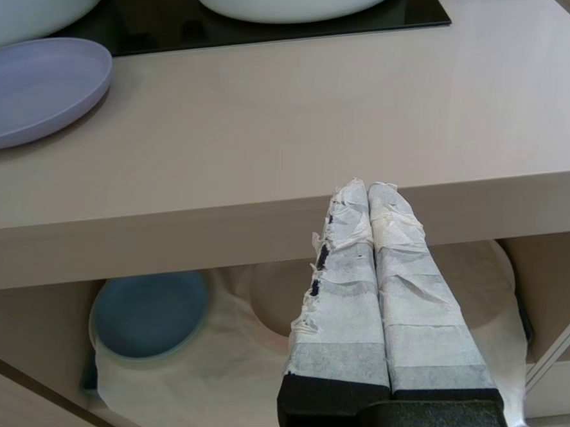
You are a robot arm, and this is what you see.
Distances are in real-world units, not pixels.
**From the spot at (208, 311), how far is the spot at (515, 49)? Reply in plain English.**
The spot at (208, 311) and the spot at (515, 49) sit about 0.615 m from each other.

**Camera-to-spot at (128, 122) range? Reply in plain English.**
The camera sees the spot at (128, 122) at a depth of 0.440 m.

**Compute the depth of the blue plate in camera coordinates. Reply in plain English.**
From the lens, the blue plate is about 0.768 m away.

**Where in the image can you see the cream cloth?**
(222, 377)

